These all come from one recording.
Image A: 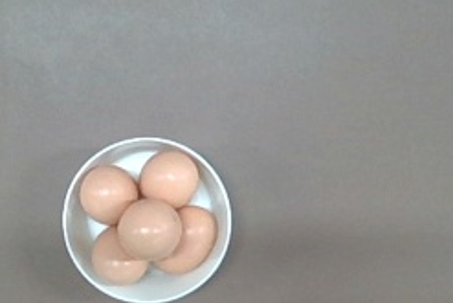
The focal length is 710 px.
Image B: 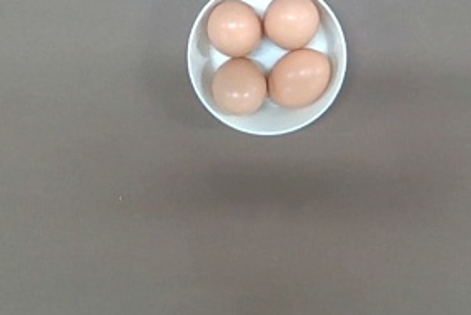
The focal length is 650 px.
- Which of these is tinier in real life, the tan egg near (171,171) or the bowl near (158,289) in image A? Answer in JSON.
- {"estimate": "tan egg"}
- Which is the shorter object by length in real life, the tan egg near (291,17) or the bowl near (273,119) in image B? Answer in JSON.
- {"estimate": "tan egg"}
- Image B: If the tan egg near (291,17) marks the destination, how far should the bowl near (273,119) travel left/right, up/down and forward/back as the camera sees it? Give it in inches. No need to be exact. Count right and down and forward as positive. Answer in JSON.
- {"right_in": 1, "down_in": -3, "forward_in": -1}
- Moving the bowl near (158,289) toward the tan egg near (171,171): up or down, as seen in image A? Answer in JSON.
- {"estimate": "up"}
